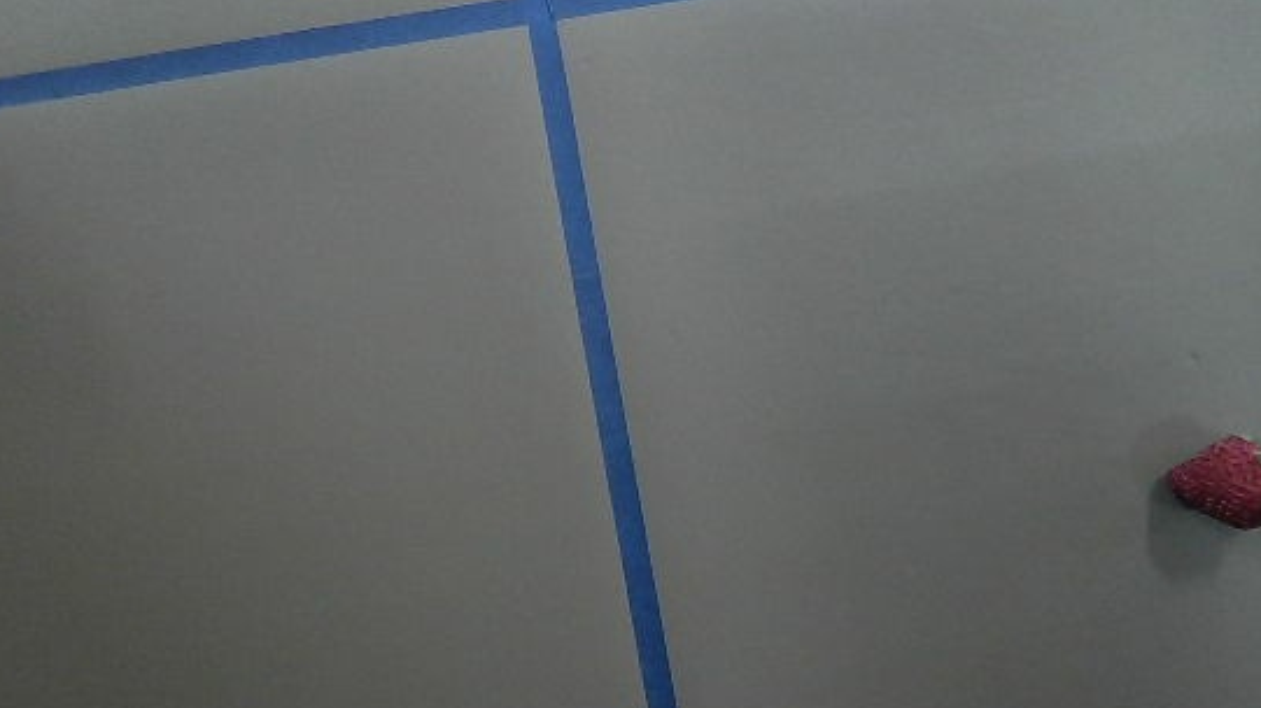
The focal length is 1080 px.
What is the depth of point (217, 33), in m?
0.366
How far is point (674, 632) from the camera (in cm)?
36.9
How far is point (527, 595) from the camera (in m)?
0.367
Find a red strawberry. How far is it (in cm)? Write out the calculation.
Pixel: (1234, 480)
Endpoints: (1216, 519), (1252, 440)
Size in the image = sqrt((1252 - 1216)^2 + (519 - 440)^2) = 87 px
True size: about 2.9 cm
Distance = focal length * true size / size in the image = 1080 * 2.9 / 87 = 36.0 cm
